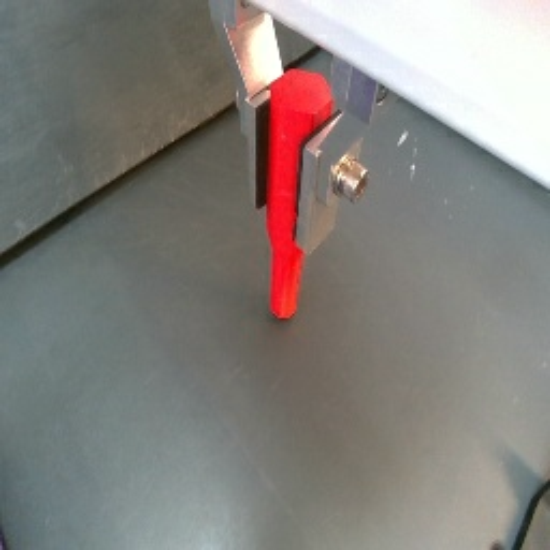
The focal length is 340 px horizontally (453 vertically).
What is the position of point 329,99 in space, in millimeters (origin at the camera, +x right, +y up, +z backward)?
(23, 50, -125)

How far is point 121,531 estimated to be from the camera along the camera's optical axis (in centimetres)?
14.6

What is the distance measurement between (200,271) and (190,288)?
0.011 m

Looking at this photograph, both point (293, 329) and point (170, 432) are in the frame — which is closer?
point (170, 432)

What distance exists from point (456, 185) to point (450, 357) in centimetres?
11.5

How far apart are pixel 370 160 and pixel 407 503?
0.185 meters

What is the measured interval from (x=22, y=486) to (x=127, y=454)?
4.7cm

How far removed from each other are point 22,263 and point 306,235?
0.188 metres

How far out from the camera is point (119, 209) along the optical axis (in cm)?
23.5

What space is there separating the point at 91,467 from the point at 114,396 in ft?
0.088

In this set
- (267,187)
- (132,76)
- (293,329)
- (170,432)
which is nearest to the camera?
(267,187)

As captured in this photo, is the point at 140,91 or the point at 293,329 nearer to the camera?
the point at 293,329

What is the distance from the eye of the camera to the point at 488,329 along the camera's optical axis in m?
0.195

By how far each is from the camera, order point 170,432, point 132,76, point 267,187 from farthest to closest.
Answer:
1. point 132,76
2. point 170,432
3. point 267,187

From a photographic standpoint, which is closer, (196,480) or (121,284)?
(196,480)

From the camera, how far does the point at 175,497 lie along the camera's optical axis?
152 millimetres

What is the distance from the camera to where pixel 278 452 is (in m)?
0.162

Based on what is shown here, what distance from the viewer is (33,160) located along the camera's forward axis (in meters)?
0.212

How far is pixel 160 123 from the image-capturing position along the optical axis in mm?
254

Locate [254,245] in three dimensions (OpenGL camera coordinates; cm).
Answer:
(-0.9, 1.5, -22.2)

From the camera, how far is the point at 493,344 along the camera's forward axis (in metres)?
0.190

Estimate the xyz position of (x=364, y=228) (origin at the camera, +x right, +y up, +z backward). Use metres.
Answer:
(0.065, 0.025, -0.230)

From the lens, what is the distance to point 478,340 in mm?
191
